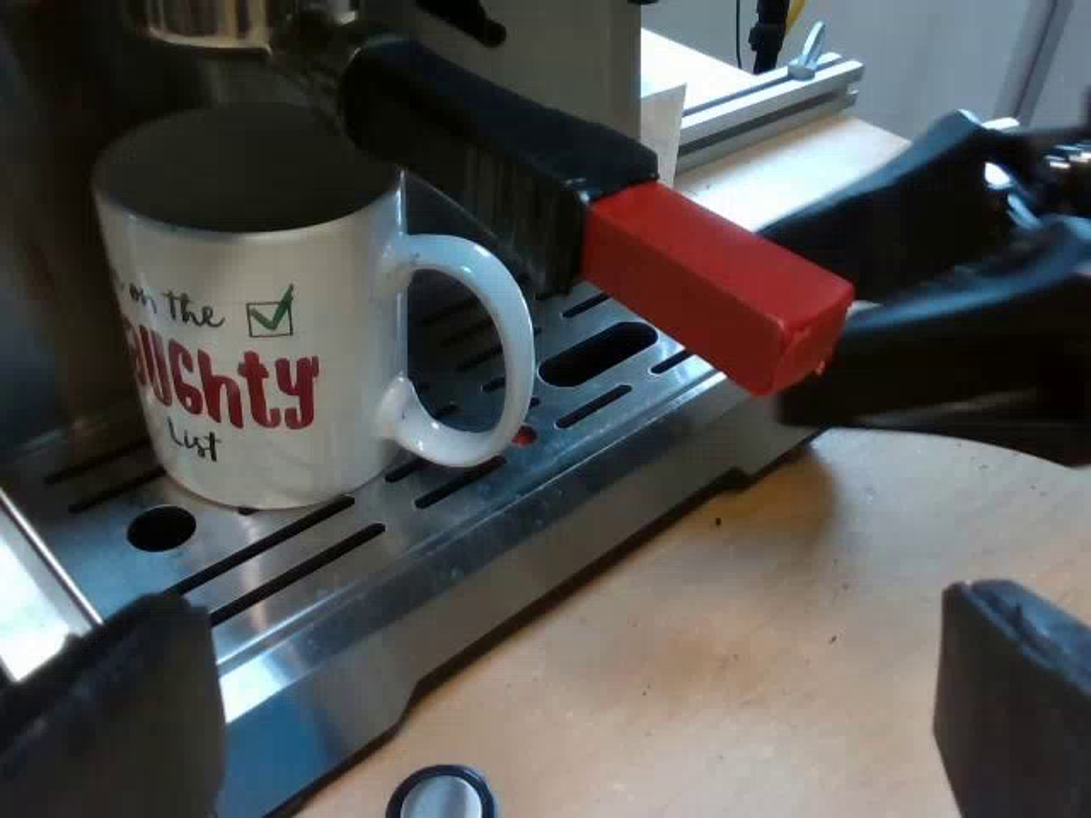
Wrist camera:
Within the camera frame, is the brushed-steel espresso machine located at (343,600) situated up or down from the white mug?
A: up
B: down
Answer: B
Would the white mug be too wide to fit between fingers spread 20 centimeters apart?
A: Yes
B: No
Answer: B
